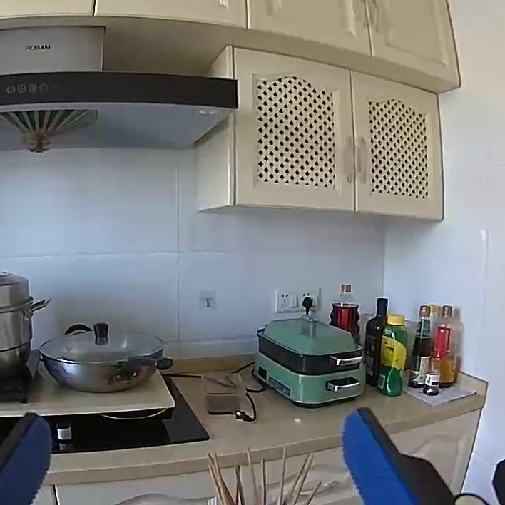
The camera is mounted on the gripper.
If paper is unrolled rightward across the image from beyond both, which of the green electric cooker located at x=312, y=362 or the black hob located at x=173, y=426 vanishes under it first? the black hob
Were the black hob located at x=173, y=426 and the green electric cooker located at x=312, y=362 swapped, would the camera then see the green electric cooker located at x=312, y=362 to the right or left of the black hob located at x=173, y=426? left
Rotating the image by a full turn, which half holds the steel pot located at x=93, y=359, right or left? left
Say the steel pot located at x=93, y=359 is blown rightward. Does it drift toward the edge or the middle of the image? the middle
